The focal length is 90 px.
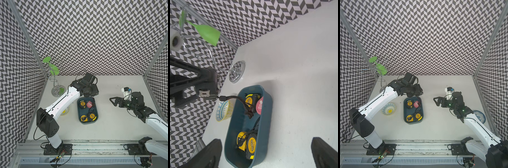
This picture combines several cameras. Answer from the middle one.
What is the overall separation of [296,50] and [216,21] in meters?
0.56

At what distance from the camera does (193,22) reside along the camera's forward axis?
0.62m

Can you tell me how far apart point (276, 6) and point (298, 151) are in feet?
1.70

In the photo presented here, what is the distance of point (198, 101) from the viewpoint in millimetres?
662

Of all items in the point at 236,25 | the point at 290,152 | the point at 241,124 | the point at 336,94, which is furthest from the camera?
the point at 236,25

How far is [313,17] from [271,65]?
230 millimetres

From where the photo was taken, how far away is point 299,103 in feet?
0.87

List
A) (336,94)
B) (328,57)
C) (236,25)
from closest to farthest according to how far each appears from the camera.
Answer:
1. (336,94)
2. (328,57)
3. (236,25)

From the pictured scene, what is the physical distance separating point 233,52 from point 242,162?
0.71 m

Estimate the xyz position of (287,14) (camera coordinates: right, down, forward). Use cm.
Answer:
(15.7, -29.8, 43.8)

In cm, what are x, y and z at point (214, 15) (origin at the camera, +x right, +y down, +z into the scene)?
(-23.7, -38.6, 59.6)

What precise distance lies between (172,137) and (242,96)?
53.3 cm

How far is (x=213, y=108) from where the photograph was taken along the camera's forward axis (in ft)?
2.21

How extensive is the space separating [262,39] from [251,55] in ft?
0.35

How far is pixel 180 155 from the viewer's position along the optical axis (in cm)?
60.8

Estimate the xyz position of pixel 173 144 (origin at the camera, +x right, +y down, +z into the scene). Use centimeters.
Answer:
(-49.0, 34.8, 58.5)

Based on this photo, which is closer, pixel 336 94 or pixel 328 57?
pixel 336 94

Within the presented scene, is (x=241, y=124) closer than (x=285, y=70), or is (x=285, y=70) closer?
(x=285, y=70)

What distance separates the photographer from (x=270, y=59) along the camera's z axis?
43.1 centimetres

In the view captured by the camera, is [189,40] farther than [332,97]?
Yes

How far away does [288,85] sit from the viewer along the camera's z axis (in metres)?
0.31

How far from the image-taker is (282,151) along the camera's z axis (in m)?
0.25

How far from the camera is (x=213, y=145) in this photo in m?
0.08
